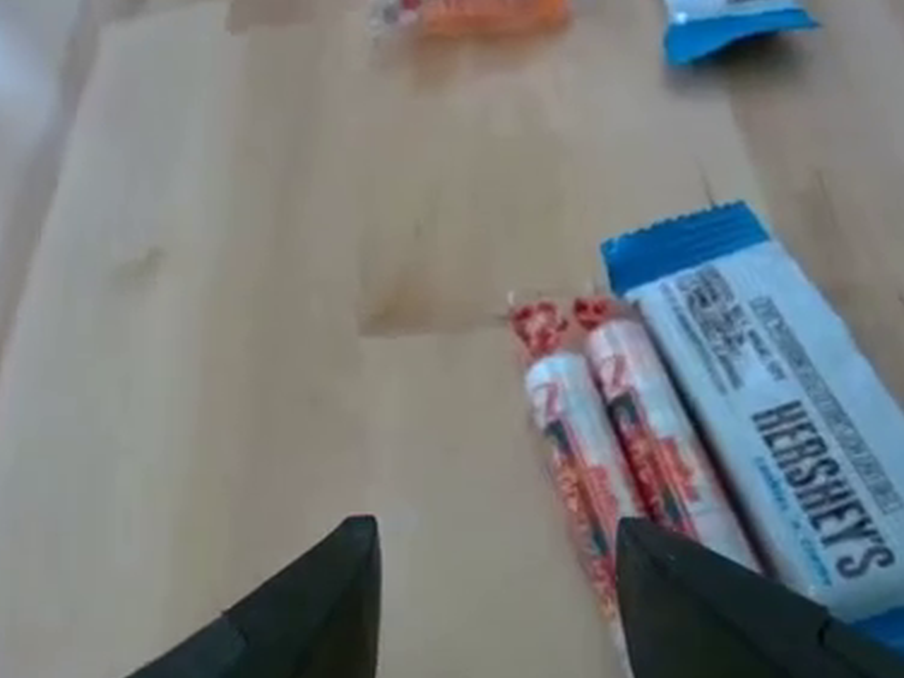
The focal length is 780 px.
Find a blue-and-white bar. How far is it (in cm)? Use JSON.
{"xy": [828, 465], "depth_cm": 12.6}
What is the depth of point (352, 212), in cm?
18.6
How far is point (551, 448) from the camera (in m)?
0.14
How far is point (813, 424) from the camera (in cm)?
13.0
